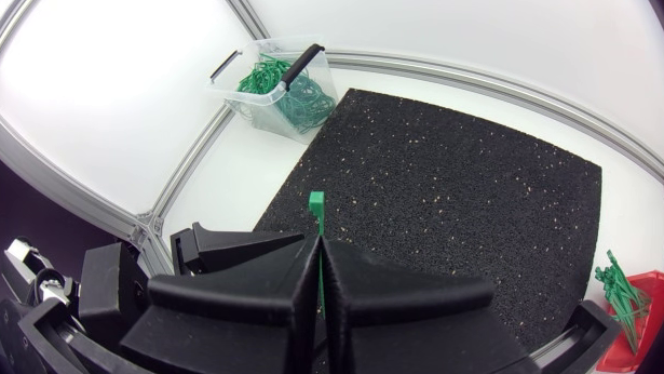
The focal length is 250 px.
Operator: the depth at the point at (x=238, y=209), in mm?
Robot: It's about 518 millimetres away.
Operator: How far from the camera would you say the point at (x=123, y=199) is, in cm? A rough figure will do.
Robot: The camera is 52 centimetres from the point at (x=123, y=199).
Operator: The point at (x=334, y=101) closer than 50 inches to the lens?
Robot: Yes
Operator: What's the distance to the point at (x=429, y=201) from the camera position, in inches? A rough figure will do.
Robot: That's 15 inches.
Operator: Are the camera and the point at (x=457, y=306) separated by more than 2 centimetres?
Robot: Yes
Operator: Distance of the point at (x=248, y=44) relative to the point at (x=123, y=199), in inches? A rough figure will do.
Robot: That's roughly 22 inches.
